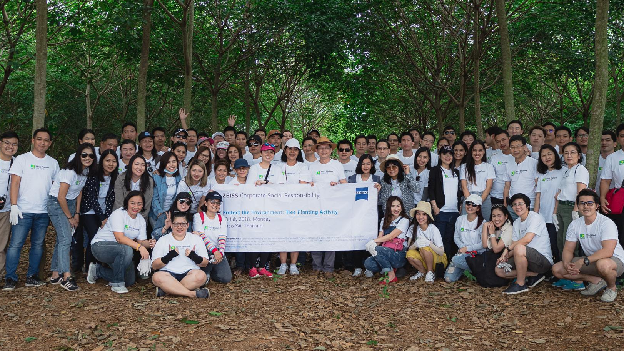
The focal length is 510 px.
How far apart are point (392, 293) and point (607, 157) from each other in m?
3.69

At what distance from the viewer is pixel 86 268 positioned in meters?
8.04

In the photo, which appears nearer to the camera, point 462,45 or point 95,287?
point 95,287

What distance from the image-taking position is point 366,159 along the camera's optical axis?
820 centimetres

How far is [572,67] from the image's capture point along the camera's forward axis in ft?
47.9

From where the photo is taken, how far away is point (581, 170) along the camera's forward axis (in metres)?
6.99

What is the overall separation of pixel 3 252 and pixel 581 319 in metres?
7.60

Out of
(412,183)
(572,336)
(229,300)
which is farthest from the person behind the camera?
(412,183)

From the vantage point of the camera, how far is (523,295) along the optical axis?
691 centimetres

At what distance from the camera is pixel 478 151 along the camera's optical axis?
8090 millimetres

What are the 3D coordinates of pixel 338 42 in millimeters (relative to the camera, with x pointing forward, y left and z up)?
(13972, -733, 3631)

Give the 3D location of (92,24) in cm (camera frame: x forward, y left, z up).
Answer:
(1142, 481, 333)

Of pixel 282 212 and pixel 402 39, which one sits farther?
pixel 402 39

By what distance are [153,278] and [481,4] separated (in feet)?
39.7

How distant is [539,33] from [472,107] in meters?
10.6

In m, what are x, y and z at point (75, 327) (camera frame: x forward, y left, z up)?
(5.80, 2.61, -1.68)

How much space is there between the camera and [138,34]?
483 inches

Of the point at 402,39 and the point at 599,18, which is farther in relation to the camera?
the point at 402,39

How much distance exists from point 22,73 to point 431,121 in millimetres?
19725

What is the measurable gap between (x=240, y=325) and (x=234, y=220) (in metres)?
2.62

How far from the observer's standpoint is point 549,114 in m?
25.8

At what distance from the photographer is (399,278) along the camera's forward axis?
26.3 feet

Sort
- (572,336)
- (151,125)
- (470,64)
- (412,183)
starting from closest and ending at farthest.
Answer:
(572,336) < (412,183) < (470,64) < (151,125)
